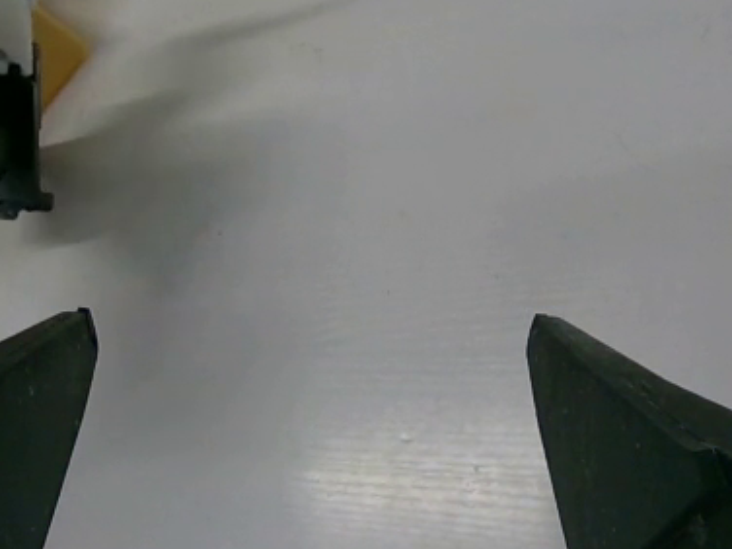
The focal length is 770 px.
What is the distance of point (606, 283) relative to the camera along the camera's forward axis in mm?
317

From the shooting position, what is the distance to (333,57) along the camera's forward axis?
41.9 centimetres

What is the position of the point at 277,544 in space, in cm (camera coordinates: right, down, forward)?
(-4.0, 12.0, 34.4)

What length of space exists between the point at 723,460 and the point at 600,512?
0.112ft

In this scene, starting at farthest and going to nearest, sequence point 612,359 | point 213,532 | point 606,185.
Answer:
point 213,532, point 606,185, point 612,359

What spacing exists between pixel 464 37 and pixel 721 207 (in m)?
0.152

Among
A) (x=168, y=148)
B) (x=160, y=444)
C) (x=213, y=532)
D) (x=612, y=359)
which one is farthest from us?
(x=168, y=148)

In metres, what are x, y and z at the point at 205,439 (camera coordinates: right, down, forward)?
(-0.079, 0.081, 0.377)

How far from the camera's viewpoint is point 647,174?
32.4cm

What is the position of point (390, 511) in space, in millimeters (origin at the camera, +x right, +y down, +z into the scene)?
(10, 99, 327)

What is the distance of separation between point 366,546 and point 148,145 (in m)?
0.271

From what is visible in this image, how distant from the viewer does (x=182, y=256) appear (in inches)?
16.57

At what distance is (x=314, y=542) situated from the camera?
1.106ft

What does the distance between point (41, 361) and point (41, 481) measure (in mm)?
20

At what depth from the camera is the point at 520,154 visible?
35.2 centimetres

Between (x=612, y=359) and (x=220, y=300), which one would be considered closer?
(x=612, y=359)

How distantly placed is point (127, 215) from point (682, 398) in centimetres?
39.7

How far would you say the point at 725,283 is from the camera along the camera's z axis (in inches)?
11.74

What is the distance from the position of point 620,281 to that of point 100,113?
0.346 m

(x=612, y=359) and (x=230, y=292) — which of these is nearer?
(x=612, y=359)

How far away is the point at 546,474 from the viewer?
305 millimetres

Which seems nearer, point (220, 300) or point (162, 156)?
point (220, 300)

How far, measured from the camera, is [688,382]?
293 mm
